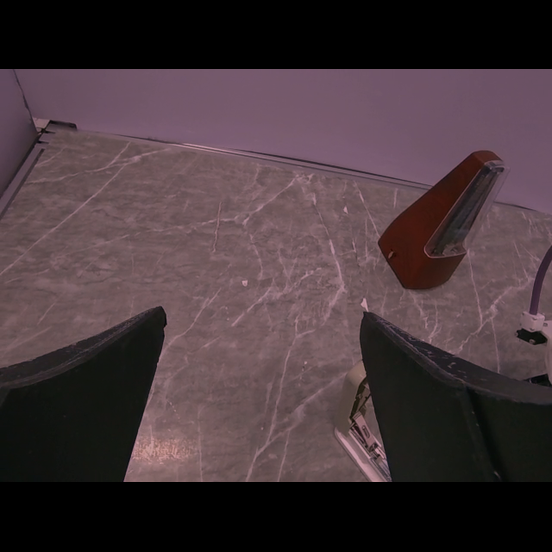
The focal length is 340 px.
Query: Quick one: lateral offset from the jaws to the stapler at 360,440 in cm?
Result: Something like 9.7 centimeters to the right.
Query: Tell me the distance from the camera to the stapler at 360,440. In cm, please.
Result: The stapler at 360,440 sits about 35.7 centimeters away.
